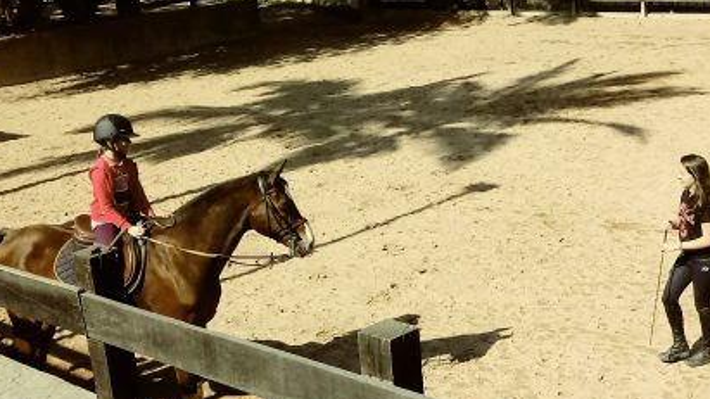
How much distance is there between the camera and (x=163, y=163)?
1672 cm

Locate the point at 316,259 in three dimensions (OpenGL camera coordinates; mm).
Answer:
(-435, -711, -11546)

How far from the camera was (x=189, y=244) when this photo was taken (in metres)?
7.21

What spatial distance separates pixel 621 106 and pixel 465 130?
313 centimetres

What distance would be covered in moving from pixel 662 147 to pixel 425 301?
6800 millimetres

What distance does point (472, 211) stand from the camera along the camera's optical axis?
12.8m

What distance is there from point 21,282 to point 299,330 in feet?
14.6

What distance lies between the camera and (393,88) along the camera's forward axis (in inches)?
850

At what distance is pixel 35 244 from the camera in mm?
7751

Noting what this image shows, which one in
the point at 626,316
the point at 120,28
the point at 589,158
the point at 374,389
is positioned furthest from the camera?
the point at 120,28

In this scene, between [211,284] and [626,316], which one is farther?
[626,316]

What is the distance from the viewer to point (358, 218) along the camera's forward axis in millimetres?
12969

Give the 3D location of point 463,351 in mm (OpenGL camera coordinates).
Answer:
(972, -1354, -8619)

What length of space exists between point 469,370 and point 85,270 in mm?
4201

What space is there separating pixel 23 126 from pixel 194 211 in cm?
1482

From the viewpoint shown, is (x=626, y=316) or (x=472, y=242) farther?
(x=472, y=242)

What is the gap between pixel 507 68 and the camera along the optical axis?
899 inches

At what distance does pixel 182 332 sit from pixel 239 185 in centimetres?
312

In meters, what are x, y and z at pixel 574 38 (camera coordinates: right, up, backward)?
(5.93, 4.35, -25.95)

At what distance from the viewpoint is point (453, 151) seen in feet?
52.6

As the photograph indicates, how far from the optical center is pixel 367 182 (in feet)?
48.1

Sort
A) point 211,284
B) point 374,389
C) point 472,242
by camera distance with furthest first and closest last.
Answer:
point 472,242, point 211,284, point 374,389

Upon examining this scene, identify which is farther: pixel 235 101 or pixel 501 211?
pixel 235 101
